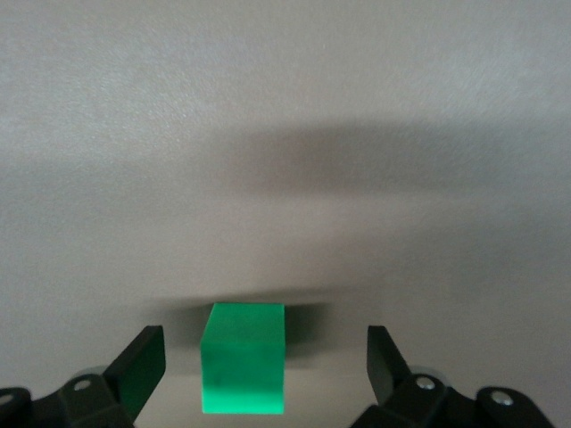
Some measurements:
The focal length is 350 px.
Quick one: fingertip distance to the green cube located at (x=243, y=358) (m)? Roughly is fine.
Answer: 0.03 meters
